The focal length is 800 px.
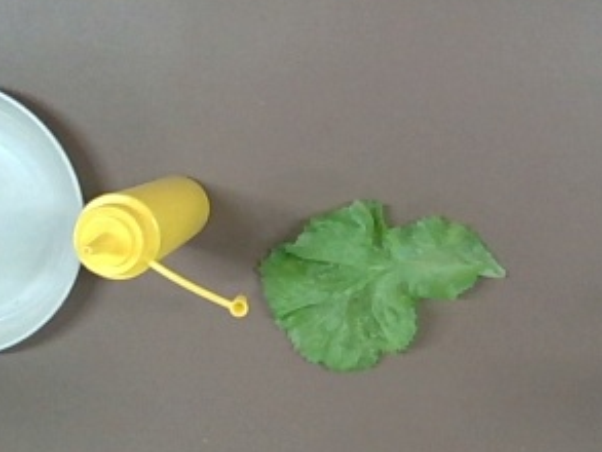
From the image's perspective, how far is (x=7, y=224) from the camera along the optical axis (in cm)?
59.1

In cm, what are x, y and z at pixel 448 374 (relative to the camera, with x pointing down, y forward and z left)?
(10.9, 57.8, -10.9)

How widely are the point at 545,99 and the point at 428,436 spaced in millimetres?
260

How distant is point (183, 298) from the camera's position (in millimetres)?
591

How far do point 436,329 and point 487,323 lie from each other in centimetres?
3.7

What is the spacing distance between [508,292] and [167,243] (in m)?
0.248

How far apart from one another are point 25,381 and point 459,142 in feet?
1.201

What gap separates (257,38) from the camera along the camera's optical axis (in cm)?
55.5

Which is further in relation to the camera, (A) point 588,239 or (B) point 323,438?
(B) point 323,438

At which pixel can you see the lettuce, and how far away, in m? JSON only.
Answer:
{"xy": [370, 282], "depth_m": 0.559}

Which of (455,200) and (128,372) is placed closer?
(455,200)

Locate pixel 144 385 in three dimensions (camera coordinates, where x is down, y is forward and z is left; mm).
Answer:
(118, 605, 114)

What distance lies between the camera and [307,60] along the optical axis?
553 millimetres

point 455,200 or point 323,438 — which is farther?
point 323,438

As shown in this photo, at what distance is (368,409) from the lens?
1.933ft

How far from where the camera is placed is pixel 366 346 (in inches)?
22.42

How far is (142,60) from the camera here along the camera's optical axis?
1.858 ft

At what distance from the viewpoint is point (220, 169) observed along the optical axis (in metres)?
0.573
